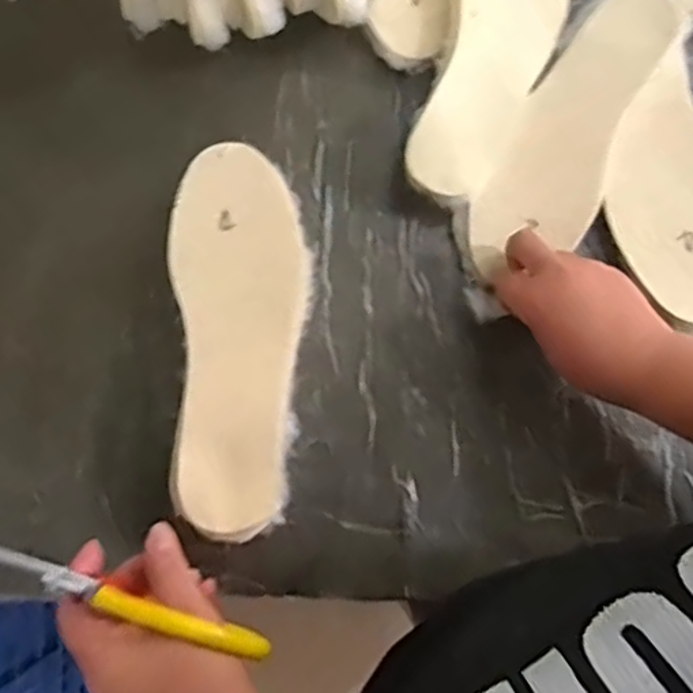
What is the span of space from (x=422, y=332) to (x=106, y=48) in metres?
0.34

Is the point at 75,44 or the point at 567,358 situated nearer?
the point at 567,358

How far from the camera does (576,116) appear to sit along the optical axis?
550mm

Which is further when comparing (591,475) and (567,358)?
(591,475)

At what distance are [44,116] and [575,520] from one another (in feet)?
1.64

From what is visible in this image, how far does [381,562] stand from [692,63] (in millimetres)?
448

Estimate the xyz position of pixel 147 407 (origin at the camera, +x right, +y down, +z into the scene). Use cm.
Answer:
(-14.6, 3.7, 57.4)

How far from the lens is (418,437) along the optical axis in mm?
564

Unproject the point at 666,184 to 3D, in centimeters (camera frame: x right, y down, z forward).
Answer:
(23.4, -12.3, 54.8)

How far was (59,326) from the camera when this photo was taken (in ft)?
1.88

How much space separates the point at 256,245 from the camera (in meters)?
0.53

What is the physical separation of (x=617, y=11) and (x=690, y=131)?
0.11 m

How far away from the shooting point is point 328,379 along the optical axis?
0.57m

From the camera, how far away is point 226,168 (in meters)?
0.53

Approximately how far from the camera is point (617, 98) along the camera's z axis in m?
0.55

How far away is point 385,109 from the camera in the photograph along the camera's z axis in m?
0.58

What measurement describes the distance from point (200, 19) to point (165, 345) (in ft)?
0.80

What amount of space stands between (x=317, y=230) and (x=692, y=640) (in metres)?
0.38

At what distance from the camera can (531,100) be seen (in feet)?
1.79

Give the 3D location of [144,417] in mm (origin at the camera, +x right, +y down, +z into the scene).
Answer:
(-147, 44, 573)
